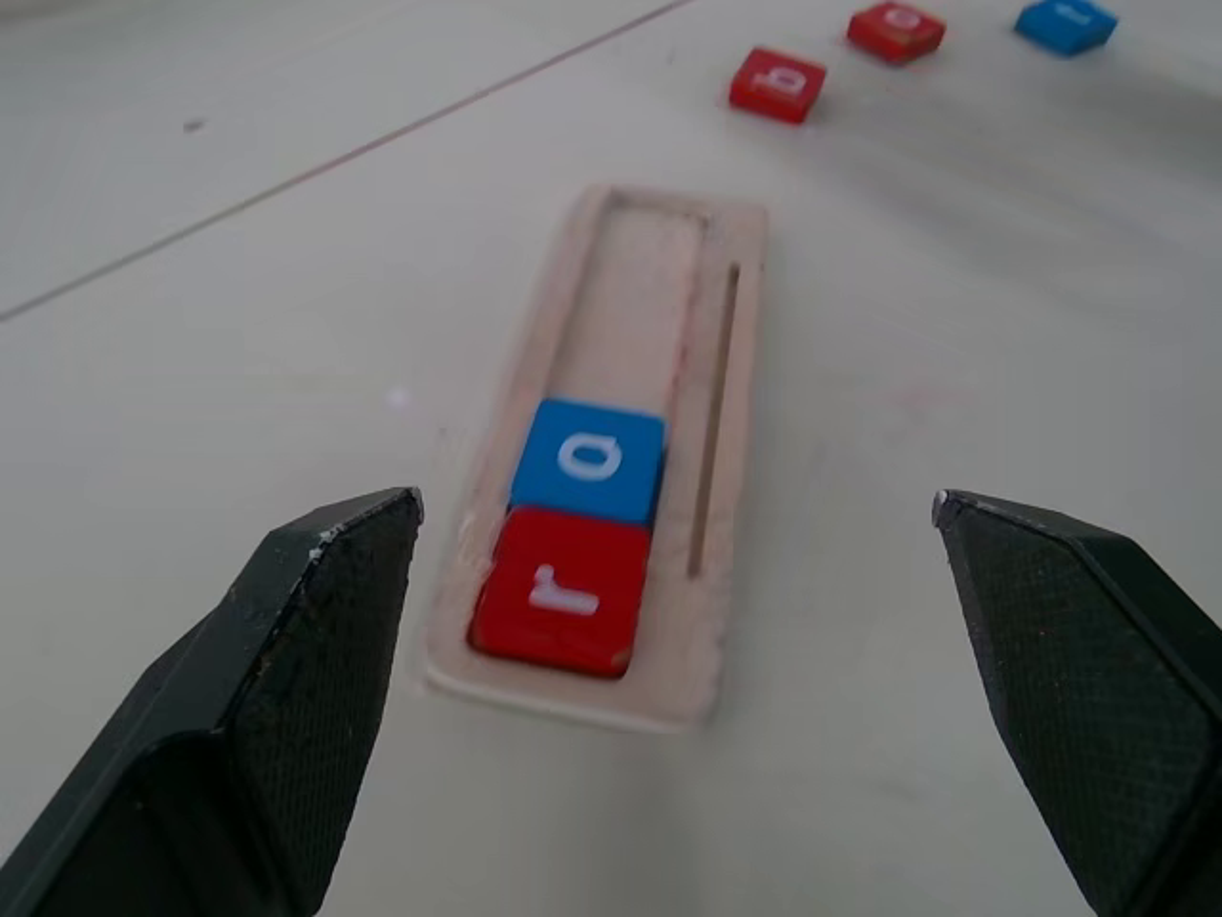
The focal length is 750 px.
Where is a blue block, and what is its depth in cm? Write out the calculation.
Location: (592, 459)
Endpoints: (524, 450), (660, 471)
Size in the image = sqrt((660 - 524)^2 + (471 - 450)^2) = 138 px
Physical size ≈ 3.0 cm
Distance = focal length * physical size / size in the image = 750 * 3.0 / 138 = 16.3 cm
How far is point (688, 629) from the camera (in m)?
0.143
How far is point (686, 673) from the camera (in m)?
0.138
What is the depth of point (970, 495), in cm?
9.4
